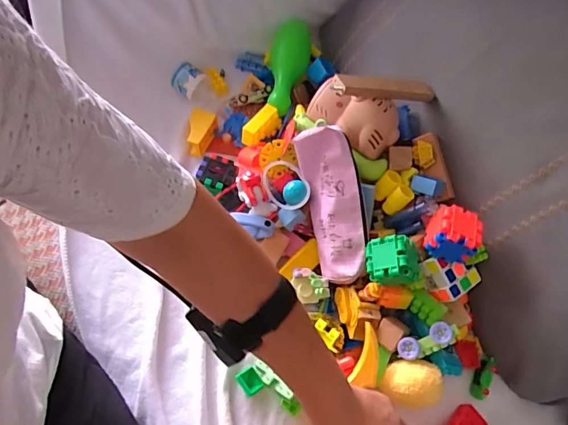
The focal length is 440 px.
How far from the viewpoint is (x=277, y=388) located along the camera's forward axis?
1.605 feet

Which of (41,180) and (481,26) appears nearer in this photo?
(41,180)

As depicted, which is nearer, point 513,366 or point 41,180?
point 41,180

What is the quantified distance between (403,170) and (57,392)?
17.62 inches

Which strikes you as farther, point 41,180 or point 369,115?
point 369,115

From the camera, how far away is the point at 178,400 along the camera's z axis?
1.652ft

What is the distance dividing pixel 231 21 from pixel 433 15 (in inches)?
12.07

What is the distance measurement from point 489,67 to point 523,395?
1.310 ft

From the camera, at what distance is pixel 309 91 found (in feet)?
2.259

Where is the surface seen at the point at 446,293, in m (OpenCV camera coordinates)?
(0.193, 0.096, 0.524)

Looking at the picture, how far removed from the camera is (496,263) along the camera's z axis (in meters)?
0.520

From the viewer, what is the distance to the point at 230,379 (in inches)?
20.15

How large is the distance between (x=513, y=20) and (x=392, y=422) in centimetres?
46.6

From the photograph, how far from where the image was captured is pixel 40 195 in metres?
0.257

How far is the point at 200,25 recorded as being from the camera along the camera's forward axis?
68.2cm

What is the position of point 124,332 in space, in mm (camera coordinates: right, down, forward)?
(-195, 148, 541)

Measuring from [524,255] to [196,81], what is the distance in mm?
516

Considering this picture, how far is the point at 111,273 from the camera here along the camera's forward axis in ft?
1.854

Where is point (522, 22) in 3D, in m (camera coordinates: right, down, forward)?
(0.276, -0.220, 0.509)

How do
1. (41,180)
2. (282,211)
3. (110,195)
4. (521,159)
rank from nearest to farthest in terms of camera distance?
(41,180) → (110,195) → (521,159) → (282,211)

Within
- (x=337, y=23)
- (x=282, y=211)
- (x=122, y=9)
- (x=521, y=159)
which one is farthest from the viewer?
(x=337, y=23)

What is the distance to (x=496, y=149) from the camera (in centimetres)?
51.9

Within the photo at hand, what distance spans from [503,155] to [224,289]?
36.7cm
